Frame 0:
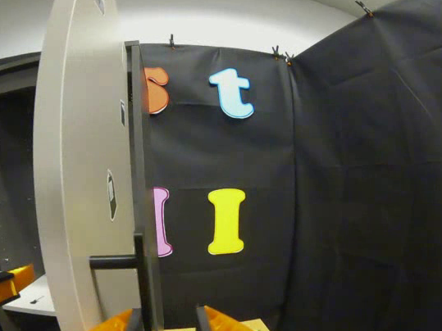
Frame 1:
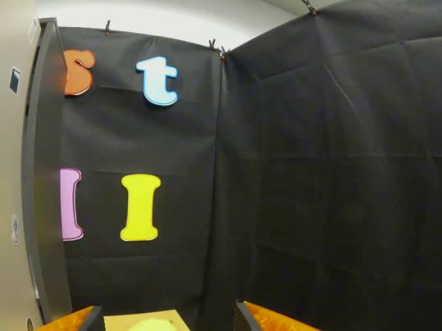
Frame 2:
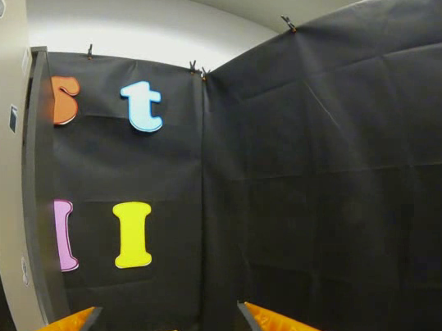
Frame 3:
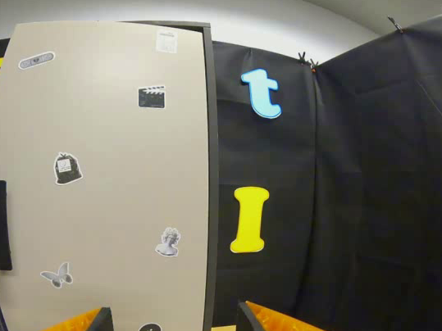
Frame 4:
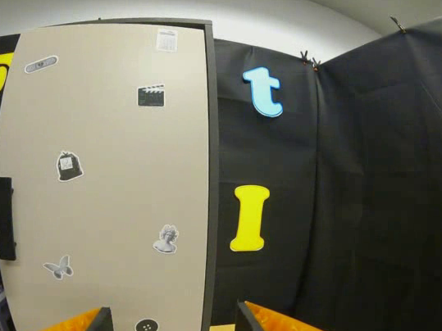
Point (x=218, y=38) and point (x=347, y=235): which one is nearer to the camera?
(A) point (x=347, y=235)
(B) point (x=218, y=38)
A

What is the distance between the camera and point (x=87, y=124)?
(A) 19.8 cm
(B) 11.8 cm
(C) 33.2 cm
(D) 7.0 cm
C

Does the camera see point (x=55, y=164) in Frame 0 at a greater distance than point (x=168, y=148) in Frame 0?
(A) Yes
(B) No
B

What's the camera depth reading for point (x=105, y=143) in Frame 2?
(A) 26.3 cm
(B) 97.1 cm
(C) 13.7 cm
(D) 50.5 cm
B

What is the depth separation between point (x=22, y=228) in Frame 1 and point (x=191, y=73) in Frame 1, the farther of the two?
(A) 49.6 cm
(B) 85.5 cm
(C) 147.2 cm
B

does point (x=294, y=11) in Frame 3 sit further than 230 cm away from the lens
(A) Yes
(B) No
B

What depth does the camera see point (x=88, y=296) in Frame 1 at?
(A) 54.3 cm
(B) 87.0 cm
B

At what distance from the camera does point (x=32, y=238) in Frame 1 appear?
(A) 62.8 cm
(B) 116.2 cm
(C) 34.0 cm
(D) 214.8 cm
C

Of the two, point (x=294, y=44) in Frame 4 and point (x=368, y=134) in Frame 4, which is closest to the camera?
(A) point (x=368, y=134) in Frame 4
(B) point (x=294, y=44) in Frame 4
A

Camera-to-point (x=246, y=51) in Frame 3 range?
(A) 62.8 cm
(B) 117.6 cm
B

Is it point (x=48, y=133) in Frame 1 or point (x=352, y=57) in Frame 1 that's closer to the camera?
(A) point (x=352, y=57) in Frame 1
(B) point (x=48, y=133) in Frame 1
B

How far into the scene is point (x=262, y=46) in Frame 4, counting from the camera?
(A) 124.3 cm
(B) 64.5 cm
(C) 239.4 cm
A

